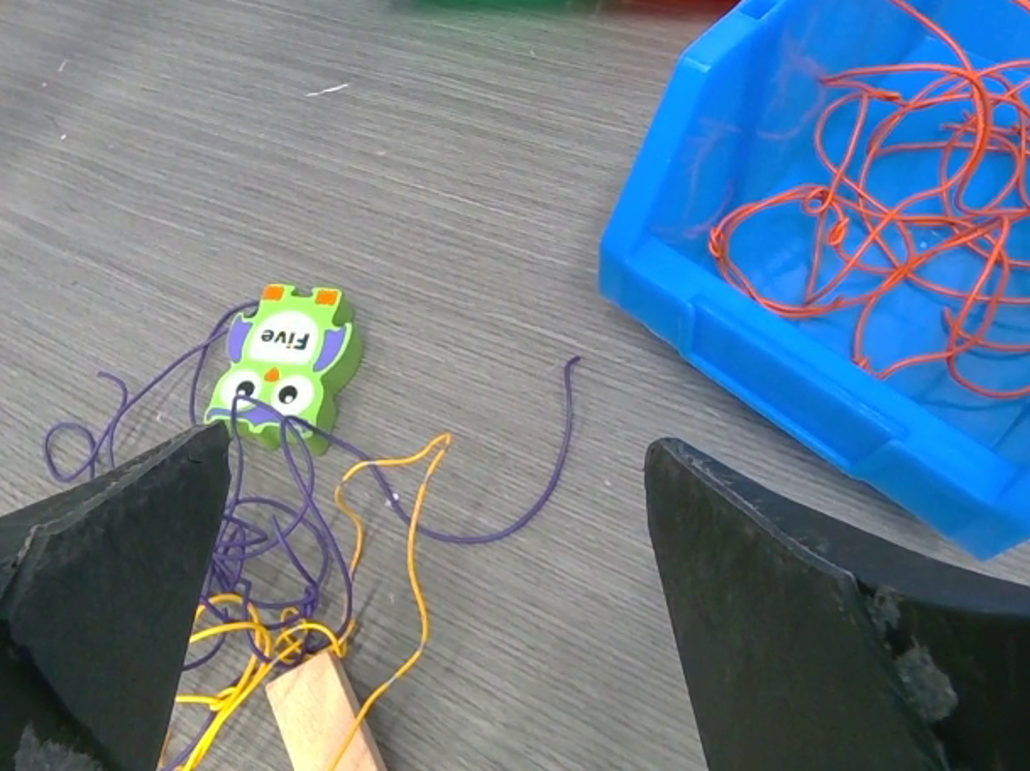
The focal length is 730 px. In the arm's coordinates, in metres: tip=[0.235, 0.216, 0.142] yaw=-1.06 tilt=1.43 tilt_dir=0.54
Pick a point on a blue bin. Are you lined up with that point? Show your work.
Blue bin: pixel (983, 462)
Spot straight below the gripper: (504, 601)
Gap right in the picture ≈ 0.141 m
Gap up in the picture ≈ 0.020 m
Picture right, in the arm's axes = (cos(yaw), sin(yaw)) = (cos(-1.06), sin(-1.06)) = (0.489, -0.872)
Picture up, in the arm's axes = (-sin(yaw), cos(yaw)) = (0.872, 0.489)
Move = gap right × picture right + gap up × picture up = 0.141 × (0.489, -0.872) + 0.020 × (0.872, 0.489) = (0.086, -0.113) m
Goal = tip + move = (0.235, 0.216) + (0.086, -0.113) = (0.321, 0.103) m
Distance to move = √(0.086² + (-0.113)²) = 0.142 m
Lined up (within 0.02 m)? 0.142 ≥ 0.02, so no
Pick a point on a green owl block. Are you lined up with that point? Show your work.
Green owl block: pixel (296, 347)
Spot straight below the gripper: (504, 601)
Gap right in the picture ≈ -0.079 m
Gap up in the picture ≈ 0.100 m
Picture right, in the arm's axes = (cos(yaw), sin(yaw)) = (cos(-1.06), sin(-1.06)) = (0.489, -0.872)
Picture up, in the arm's axes = (-sin(yaw), cos(yaw)) = (0.872, 0.489)
Move = gap right × picture right + gap up × picture up = -0.079 × (0.489, -0.872) + 0.100 × (0.872, 0.489) = (0.049, 0.118) m
Goal = tip + move = (0.235, 0.216) + (0.049, 0.118) = (0.284, 0.334) m
Distance to move = √(0.049² + 0.118²) = 0.128 m
Lined up (within 0.02 m)? 0.128 ≥ 0.02, so no
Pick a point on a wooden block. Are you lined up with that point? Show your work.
Wooden block: pixel (310, 694)
Spot straight below the gripper: (504, 601)
Gap right in the picture ≈ -0.063 m
Gap up in the picture ≈ -0.031 m
Picture right, in the arm's axes = (cos(yaw), sin(yaw)) = (cos(-1.06), sin(-1.06)) = (0.489, -0.872)
Picture up, in the arm's axes = (-sin(yaw), cos(yaw)) = (0.872, 0.489)
Move = gap right × picture right + gap up × picture up = -0.063 × (0.489, -0.872) + (-0.031) × (0.872, 0.489) = (-0.058, 0.040) m
Goal = tip + move = (0.235, 0.216) + (-0.058, 0.040) = (0.177, 0.256) m
Distance to move = √((-0.058)² + 0.040²) = 0.070 m
Lined up (within 0.02 m)? 0.070 ≥ 0.02, so no
